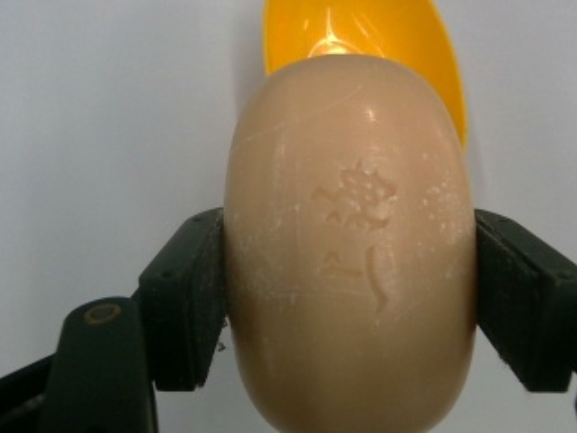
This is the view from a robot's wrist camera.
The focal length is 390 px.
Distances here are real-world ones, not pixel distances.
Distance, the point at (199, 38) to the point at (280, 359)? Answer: approximately 18.1cm
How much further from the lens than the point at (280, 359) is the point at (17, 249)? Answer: approximately 11.0cm
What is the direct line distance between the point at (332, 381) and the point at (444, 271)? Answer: approximately 3.1cm
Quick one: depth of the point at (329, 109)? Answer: approximately 7.8cm
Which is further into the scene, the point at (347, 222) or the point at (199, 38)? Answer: the point at (199, 38)
